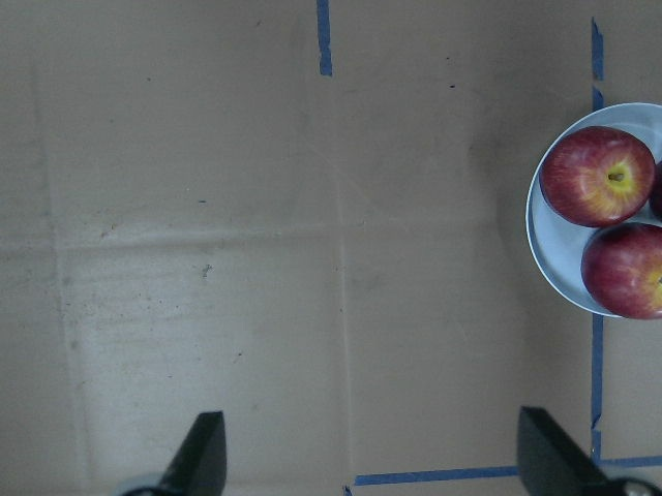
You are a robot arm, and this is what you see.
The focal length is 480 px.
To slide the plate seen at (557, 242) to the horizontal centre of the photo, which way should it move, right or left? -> Left
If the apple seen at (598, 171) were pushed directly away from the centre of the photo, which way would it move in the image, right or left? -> Right
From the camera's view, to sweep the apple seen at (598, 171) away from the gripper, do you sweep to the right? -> Yes
